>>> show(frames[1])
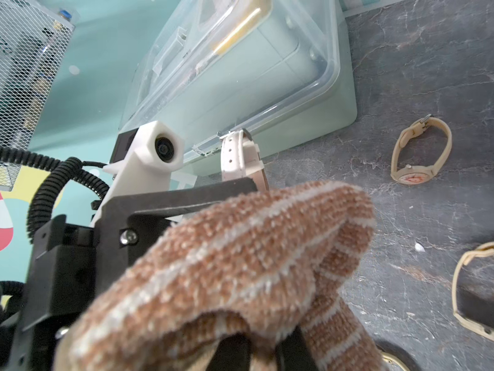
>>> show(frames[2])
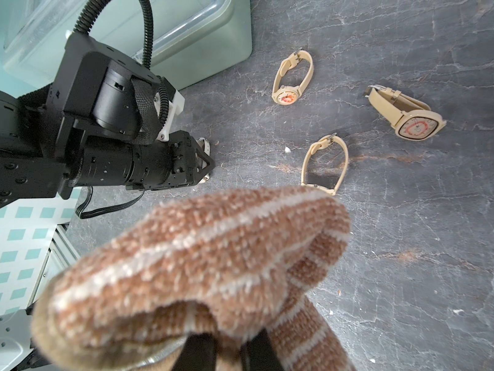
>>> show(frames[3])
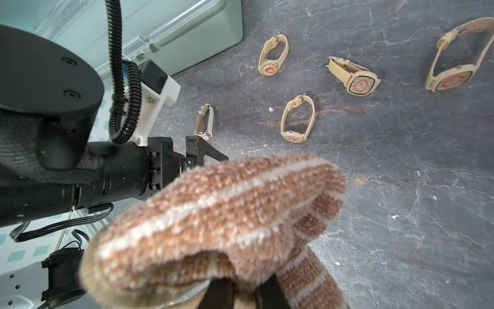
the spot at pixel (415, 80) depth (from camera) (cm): 24.1
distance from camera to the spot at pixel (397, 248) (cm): 21.9
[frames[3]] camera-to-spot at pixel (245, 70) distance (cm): 37.0
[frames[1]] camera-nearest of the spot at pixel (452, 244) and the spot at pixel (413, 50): spot at pixel (452, 244)
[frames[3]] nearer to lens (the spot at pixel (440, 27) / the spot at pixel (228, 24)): spot at pixel (440, 27)
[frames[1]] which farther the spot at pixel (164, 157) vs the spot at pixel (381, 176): spot at pixel (381, 176)
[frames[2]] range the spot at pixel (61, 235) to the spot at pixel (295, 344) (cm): 71.8
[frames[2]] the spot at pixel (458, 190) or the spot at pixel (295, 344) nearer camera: spot at pixel (295, 344)
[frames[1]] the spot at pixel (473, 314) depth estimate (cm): 17.6
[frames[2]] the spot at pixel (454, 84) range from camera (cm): 25.1
